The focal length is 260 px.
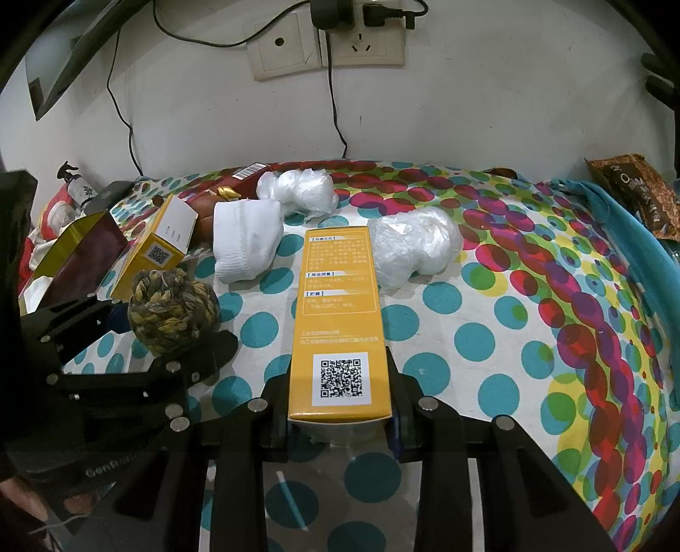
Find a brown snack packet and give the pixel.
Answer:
(641, 195)

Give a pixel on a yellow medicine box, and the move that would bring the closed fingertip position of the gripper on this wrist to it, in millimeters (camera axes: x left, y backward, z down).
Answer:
(340, 315), offset (1, 39, -27)

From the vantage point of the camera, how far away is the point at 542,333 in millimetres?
123

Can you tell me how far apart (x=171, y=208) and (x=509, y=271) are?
0.243 metres

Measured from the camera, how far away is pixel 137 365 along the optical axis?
139 millimetres

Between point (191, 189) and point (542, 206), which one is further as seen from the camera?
point (191, 189)

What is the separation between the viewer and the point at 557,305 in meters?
0.132

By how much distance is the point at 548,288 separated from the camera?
5.58 inches

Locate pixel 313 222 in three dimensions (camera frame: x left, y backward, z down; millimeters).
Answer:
(22, -210, -54)

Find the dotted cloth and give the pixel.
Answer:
(489,340)

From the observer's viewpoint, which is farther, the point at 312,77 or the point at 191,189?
the point at 191,189

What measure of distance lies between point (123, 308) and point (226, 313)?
72 millimetres

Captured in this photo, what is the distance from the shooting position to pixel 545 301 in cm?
13.6

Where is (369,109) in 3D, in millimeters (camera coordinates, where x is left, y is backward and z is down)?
(-33, -237, -196)

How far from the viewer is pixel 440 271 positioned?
0.162 metres

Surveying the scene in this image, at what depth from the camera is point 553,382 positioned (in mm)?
103

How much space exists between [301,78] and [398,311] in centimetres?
26.8

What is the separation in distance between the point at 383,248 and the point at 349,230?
0.100 ft

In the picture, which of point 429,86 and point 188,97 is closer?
point 429,86

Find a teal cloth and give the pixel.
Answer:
[630, 237]

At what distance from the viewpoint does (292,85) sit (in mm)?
227
